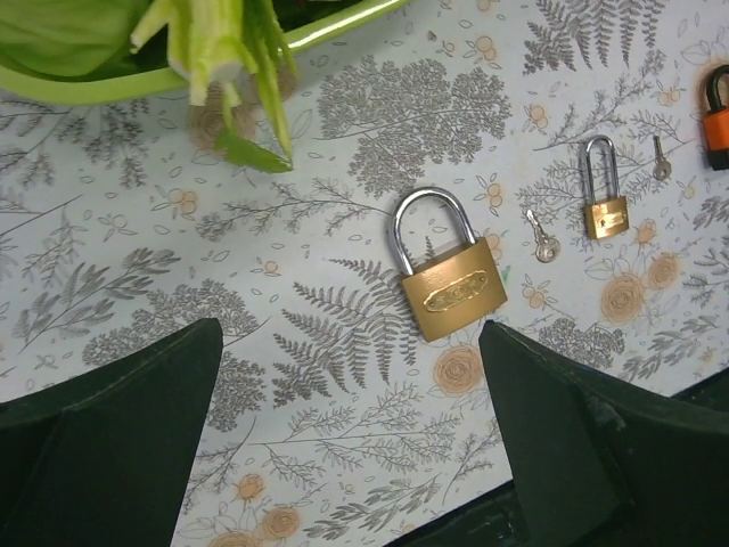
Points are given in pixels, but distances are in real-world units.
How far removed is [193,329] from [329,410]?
0.684 ft

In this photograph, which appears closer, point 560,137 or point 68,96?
point 68,96

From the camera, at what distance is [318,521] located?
1.105 ft

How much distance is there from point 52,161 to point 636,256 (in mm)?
411

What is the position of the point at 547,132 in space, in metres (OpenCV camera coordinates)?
(0.136, -0.102, 0.314)

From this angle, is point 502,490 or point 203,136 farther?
point 502,490

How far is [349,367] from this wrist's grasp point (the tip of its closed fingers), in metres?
0.174

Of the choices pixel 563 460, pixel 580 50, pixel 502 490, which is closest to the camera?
pixel 563 460

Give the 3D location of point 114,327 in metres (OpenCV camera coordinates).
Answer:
(-0.152, 0.031, 0.279)

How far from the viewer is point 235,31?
15.5 centimetres

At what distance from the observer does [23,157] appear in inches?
9.90

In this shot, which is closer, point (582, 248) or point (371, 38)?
point (371, 38)

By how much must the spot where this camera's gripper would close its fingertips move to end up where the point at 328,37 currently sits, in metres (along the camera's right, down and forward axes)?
(-0.011, -0.126, 0.049)

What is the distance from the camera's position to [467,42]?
29.0 cm

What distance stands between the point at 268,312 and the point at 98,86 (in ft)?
0.530

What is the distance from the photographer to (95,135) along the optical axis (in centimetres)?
25.6

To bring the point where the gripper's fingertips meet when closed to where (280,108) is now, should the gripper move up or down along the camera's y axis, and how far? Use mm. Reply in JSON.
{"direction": "up", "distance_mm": 90}

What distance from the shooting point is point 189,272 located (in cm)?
28.2

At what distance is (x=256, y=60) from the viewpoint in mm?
184

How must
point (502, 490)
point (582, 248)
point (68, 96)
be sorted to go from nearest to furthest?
point (68, 96)
point (582, 248)
point (502, 490)

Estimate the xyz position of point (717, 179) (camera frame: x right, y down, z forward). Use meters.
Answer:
(0.288, -0.078, 0.352)

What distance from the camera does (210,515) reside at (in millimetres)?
318

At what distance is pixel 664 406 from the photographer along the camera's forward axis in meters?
0.079

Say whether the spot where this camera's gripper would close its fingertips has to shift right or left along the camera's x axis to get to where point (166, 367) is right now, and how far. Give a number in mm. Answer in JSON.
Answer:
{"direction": "left", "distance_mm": 44}

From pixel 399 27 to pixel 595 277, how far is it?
23.3 centimetres

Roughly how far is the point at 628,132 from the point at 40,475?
386 mm

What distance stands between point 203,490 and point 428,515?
0.580 ft
